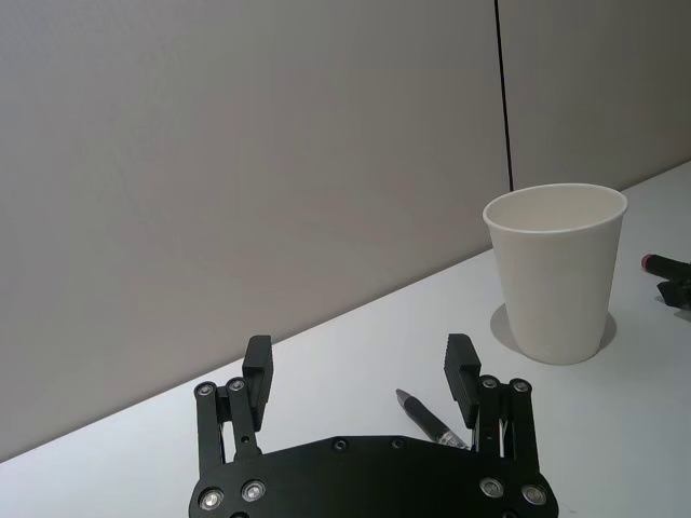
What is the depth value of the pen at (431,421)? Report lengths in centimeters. 28
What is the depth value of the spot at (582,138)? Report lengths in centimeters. 50
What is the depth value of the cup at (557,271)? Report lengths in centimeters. 27
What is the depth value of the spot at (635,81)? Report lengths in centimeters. 50
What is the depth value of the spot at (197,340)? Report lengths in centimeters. 40
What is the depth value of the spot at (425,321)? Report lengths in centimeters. 40
